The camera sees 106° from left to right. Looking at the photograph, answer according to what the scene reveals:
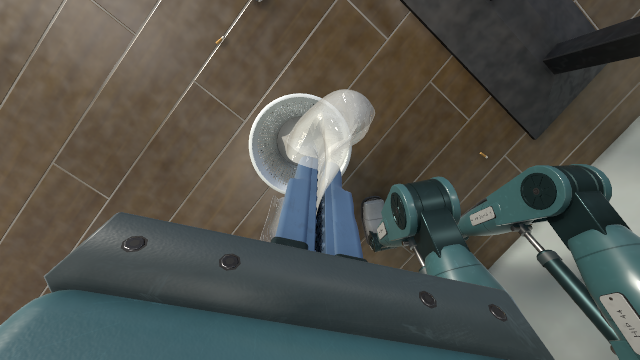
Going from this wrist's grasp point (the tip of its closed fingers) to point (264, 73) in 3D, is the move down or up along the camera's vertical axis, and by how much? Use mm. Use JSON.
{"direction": "up", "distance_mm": 346}

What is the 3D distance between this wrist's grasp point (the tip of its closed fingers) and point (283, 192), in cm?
47.7

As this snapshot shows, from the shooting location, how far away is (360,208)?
926mm

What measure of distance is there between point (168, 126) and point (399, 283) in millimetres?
944

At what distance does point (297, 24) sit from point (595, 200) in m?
0.849

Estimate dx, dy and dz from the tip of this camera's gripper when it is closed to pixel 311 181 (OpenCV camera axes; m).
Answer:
(-0.002, 0.005, -0.030)

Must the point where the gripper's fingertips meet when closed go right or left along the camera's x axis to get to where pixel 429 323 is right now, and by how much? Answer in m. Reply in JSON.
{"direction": "right", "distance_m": 0.028}

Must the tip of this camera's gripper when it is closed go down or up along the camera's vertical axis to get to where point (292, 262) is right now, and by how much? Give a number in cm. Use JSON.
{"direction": "down", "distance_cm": 2.5}

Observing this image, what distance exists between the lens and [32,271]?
889mm

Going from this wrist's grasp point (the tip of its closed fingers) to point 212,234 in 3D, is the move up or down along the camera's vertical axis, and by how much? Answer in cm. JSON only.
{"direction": "down", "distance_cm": 1.8}

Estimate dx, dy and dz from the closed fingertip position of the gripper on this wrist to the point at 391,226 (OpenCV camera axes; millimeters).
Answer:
(163, 109, 399)

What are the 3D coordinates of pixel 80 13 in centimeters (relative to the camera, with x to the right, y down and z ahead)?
(-72.0, -50.1, 73.8)

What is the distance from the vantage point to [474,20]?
2.560ft

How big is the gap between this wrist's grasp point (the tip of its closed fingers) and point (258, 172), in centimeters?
47.7

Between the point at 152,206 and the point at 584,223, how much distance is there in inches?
45.16

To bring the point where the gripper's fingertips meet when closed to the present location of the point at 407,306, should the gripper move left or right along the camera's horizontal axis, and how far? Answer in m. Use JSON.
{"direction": "right", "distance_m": 0.023}

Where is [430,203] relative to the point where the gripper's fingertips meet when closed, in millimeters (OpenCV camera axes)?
(198, 46, 282)

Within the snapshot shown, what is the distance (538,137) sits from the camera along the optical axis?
36.10 inches

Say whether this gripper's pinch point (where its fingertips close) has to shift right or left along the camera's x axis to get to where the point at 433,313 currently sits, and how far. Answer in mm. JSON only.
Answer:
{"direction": "right", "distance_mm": 30}

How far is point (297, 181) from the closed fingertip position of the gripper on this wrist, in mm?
36
